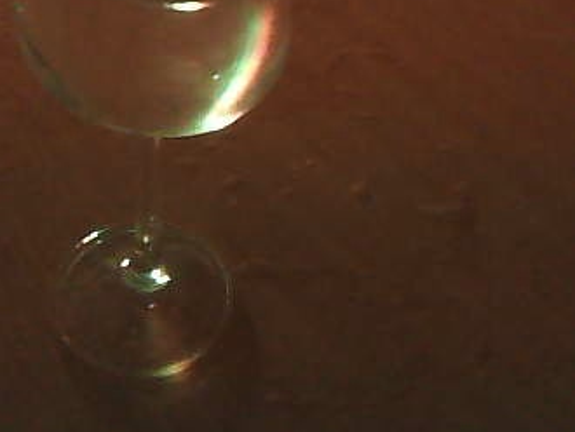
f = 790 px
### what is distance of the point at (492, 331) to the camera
roughly 0.355 metres

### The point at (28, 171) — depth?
roughly 0.376 metres

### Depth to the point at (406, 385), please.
roughly 0.332 metres

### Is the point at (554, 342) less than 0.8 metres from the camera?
yes

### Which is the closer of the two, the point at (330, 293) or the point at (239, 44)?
the point at (239, 44)

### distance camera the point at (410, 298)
roughly 0.360 metres

